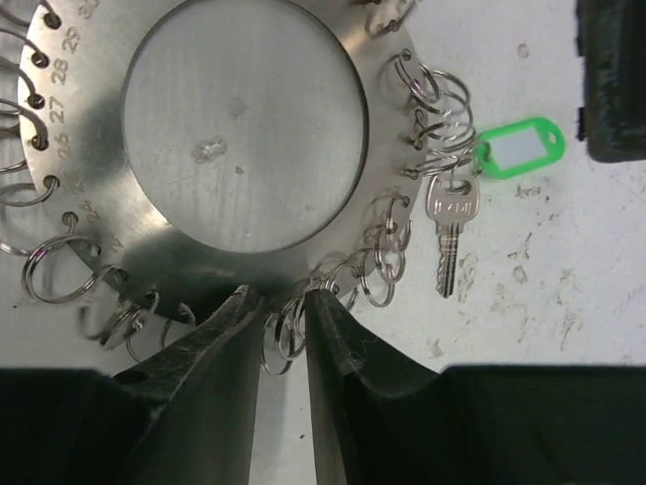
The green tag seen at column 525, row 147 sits 0.190m from the camera.
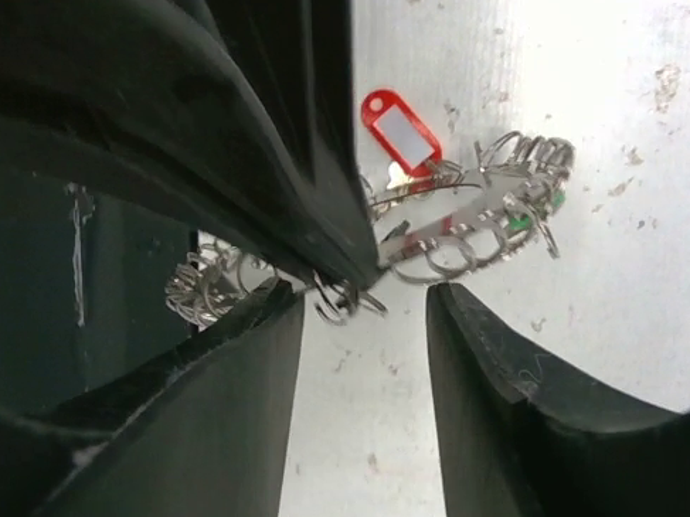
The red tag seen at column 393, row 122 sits 0.302m from the camera.
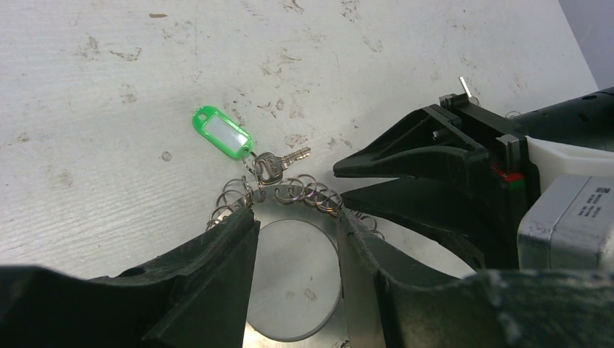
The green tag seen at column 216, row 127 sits 0.229m from the camera.
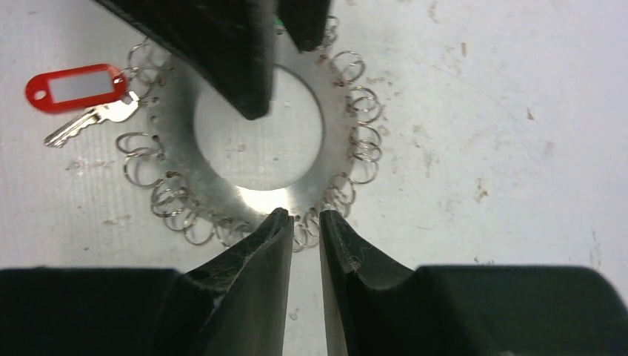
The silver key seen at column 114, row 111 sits 0.186m from the camera.
